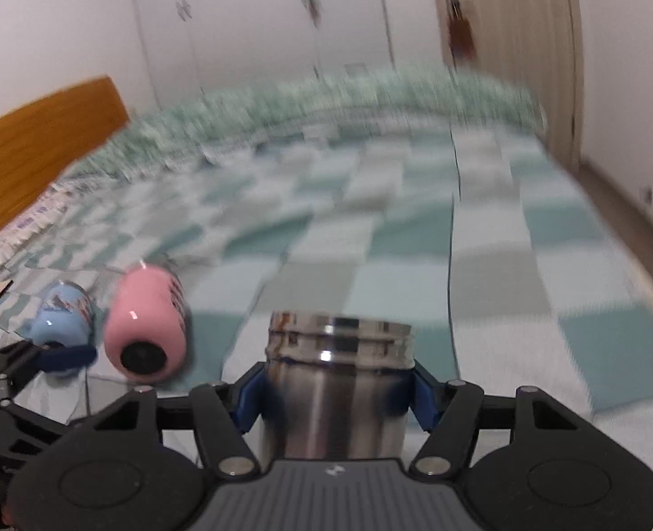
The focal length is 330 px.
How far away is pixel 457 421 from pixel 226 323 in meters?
0.296

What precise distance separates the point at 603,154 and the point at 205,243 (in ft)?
7.039

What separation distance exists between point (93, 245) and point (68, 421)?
0.502m

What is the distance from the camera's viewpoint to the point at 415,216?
17.18 inches

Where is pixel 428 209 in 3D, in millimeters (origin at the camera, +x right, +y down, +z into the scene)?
(138, -78, 440)

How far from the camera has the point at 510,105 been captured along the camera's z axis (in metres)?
0.761

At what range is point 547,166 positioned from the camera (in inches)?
19.39

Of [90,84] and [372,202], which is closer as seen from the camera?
[372,202]

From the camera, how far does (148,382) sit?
0.904 ft

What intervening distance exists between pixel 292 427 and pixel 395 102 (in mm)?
870

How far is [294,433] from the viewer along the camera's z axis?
101 mm

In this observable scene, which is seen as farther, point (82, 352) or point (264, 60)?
point (264, 60)

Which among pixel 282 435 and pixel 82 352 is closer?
pixel 282 435

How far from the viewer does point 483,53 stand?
151.9 cm

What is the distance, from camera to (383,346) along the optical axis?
0.348 feet

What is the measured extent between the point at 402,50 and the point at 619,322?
1966 mm

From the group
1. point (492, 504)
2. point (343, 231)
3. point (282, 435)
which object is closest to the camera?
point (492, 504)

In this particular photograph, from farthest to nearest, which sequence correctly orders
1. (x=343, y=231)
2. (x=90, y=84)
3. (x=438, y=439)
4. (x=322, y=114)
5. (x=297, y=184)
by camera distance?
(x=90, y=84) → (x=322, y=114) → (x=297, y=184) → (x=343, y=231) → (x=438, y=439)

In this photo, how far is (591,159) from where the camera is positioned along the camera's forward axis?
1.553 meters

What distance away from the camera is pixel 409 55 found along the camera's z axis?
165.5cm

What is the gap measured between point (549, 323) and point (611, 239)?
0.609ft

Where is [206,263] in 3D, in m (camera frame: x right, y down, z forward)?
(-0.166, -0.004, 0.442)

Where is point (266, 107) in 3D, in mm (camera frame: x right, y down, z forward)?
(-184, -484, 933)
